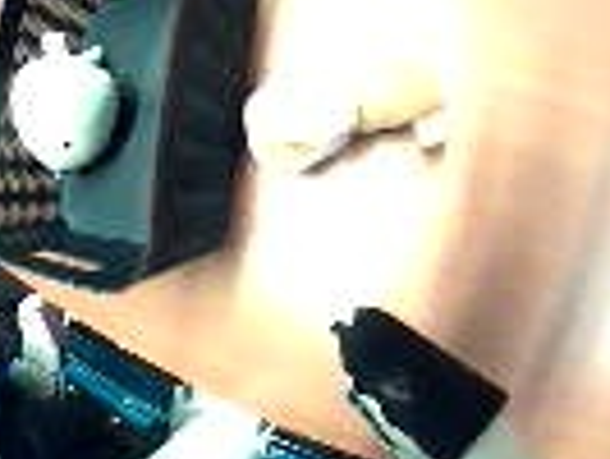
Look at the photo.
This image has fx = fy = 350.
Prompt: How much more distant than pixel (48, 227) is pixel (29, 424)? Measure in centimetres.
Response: 8.2cm.

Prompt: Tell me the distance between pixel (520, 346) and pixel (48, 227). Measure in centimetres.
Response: 56.6cm.

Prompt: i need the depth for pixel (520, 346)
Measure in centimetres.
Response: 28.3cm.

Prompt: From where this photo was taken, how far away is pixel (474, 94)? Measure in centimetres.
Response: 29.0cm.

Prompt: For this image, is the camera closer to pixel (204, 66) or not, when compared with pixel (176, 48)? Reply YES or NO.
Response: NO.

